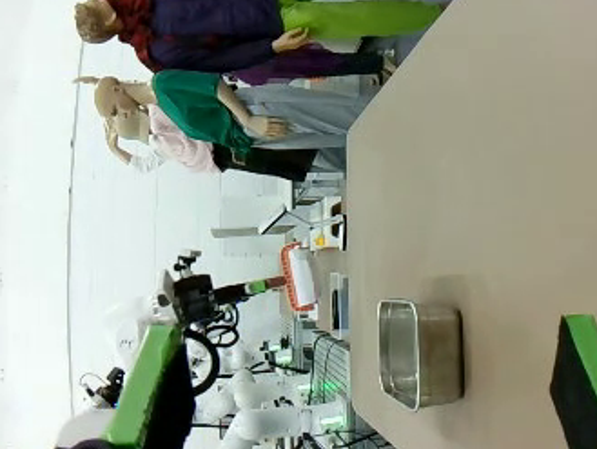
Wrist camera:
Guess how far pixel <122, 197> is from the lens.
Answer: 5.01m
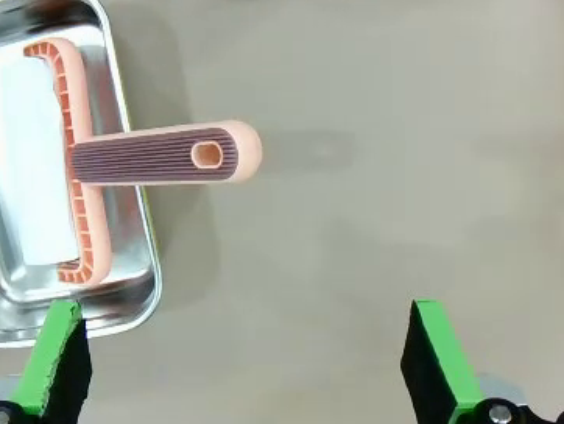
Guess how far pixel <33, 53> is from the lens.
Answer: 0.27m
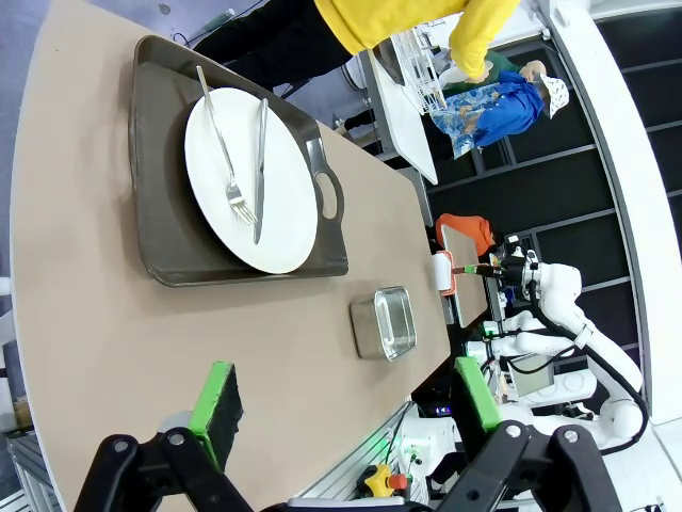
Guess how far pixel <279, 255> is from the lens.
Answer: 0.50m
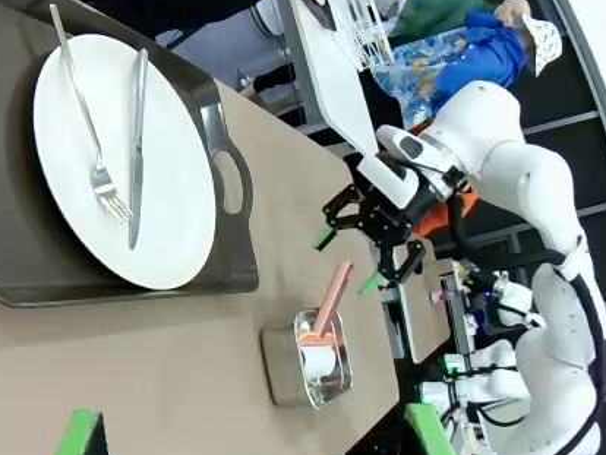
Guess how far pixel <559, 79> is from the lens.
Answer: 4.22m
